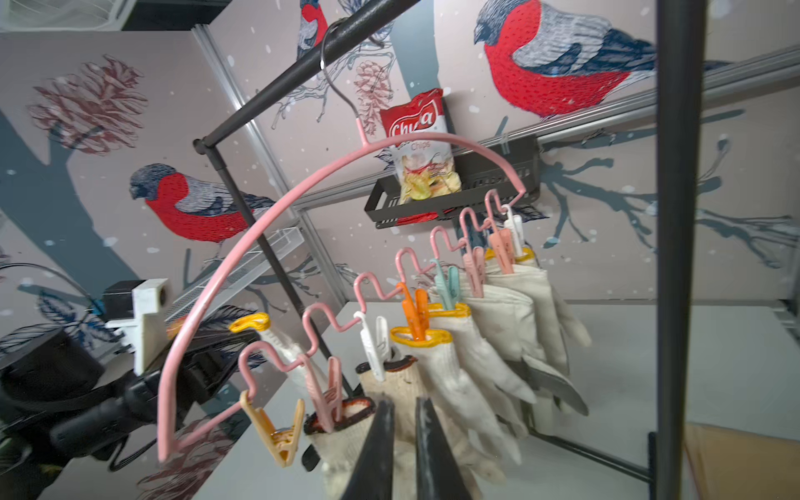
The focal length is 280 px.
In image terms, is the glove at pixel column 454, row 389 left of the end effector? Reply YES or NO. NO.
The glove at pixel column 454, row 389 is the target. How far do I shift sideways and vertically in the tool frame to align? 2.1 in to the right, 6.4 in down.
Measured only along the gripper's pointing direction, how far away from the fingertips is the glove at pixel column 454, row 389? 5.3 in.
